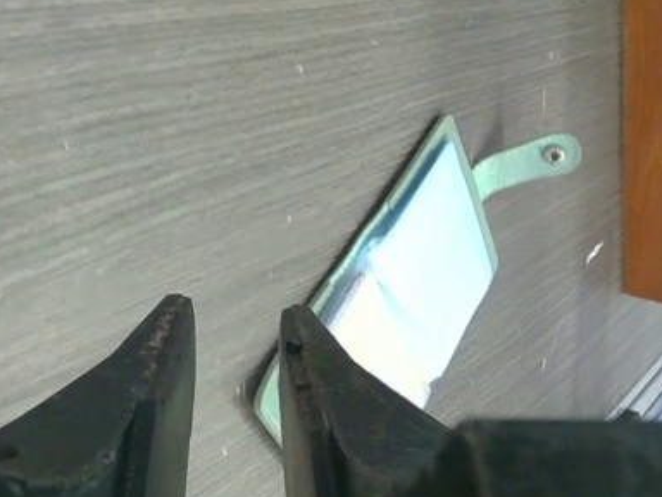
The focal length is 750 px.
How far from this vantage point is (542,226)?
451 mm

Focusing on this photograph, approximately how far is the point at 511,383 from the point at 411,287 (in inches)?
6.43

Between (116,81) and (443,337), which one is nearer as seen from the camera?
(116,81)

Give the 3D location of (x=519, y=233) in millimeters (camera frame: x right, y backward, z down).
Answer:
(103, -426, -9)

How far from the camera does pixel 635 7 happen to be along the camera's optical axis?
480mm

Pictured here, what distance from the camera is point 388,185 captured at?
0.315m

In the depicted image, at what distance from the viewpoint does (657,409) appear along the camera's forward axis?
0.743m

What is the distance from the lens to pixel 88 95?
193mm

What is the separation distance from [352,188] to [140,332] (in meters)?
0.185

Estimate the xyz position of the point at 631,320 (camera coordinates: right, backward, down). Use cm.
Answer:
(23.8, -62.7, 5.6)

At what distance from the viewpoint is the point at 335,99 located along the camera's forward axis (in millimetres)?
276

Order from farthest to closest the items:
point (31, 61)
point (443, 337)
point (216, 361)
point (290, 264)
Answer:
1. point (443, 337)
2. point (290, 264)
3. point (216, 361)
4. point (31, 61)

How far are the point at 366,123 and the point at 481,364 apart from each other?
7.19 inches

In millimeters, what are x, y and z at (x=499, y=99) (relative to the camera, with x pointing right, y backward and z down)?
(82, -377, -74)

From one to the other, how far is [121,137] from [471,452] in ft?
0.603

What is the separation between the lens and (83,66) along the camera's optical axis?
19.0cm

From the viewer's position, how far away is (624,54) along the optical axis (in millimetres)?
498

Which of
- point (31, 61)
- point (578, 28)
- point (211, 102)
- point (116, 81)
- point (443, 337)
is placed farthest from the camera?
point (578, 28)

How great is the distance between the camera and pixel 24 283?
18.9 centimetres

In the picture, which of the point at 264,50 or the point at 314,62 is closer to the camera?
the point at 264,50

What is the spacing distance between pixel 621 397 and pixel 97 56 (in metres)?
0.571

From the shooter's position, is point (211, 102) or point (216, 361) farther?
point (216, 361)

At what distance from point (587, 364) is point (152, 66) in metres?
0.444
